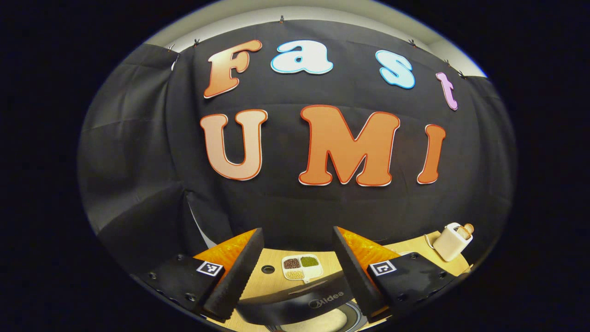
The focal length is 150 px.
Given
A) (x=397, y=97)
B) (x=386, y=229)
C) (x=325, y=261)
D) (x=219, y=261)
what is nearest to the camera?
(x=219, y=261)

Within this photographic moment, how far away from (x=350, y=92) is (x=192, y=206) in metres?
0.962

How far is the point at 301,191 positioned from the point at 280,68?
1.753 ft

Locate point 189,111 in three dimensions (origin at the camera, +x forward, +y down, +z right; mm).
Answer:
(524, -308, -505)

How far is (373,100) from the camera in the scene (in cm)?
42.4

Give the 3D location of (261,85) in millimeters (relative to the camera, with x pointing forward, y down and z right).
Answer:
(447, -339, -120)

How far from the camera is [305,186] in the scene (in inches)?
21.07

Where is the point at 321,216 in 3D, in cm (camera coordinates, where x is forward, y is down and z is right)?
(56.6, 22.5, 11.0)

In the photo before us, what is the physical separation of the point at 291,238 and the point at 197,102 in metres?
0.840

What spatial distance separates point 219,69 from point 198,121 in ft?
0.917

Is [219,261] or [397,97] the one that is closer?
[219,261]

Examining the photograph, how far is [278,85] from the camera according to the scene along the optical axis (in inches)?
17.45

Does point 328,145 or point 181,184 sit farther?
point 181,184

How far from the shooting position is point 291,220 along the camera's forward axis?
58.8 centimetres

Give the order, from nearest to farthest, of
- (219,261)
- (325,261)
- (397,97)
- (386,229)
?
(219,261), (397,97), (325,261), (386,229)

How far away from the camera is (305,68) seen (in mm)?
416

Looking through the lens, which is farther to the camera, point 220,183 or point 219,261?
point 220,183

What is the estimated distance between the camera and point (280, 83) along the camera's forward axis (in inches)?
17.31

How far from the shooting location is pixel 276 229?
616mm

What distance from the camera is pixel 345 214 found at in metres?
0.554

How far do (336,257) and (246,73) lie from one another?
0.952 metres

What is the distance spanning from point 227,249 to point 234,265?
2.5 cm

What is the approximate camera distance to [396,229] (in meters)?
0.555
